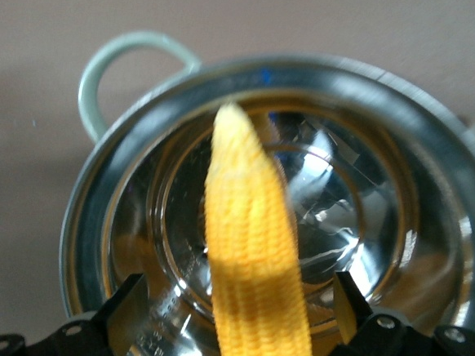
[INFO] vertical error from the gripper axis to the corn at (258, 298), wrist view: Down by 0.4 inches.
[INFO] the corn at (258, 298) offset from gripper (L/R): Right by 0.3 inches.
